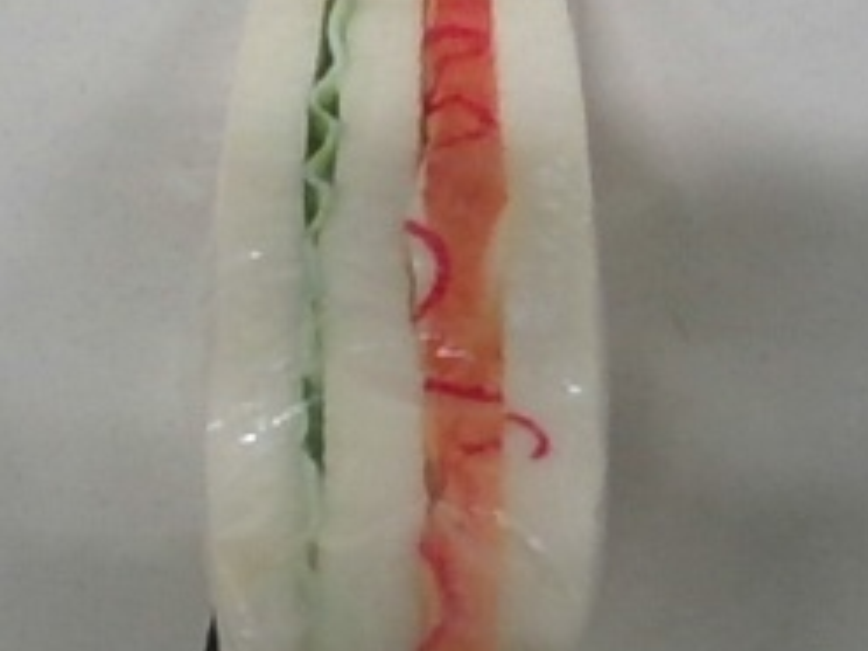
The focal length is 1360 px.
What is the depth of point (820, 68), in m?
0.218
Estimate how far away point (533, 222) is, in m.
0.171
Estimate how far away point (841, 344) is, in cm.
23.1
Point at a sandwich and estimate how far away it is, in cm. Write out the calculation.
Location: (404, 498)
Opposite edges: (208, 521), (600, 521)
Size in pixels = 600 - 208 = 392 px
True size ~ 4.5 cm
Distance = focal length * true size / size in pixels = 1360 * 4.5 / 392 = 15.6 cm
